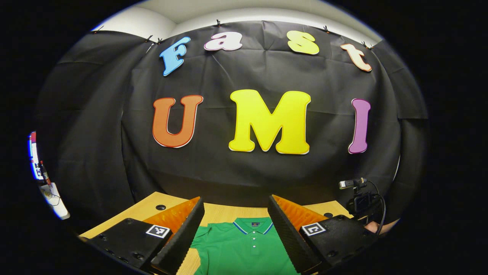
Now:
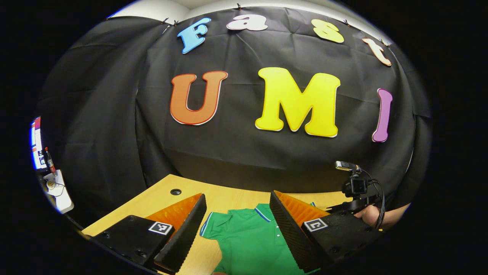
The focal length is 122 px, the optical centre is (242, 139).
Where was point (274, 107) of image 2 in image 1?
[245, 129]
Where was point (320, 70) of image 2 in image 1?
[290, 87]
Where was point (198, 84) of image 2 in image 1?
[177, 108]
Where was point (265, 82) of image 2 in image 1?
[236, 105]
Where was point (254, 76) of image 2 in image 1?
[226, 99]
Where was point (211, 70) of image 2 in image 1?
[189, 94]
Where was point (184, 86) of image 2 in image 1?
[164, 109]
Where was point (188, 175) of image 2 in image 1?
[172, 193]
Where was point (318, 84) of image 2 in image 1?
[287, 104]
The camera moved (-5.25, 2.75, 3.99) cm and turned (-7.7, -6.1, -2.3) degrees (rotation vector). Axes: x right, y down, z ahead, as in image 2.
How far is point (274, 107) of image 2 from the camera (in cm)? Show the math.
Same point in image 1: (245, 129)
Lens distortion: too large to triangulate
Estimated depth ≈ 41.0 cm
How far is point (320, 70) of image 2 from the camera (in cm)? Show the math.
Same point in image 1: (290, 87)
Lens distortion: too large to triangulate
Estimated depth ≈ 33.7 cm
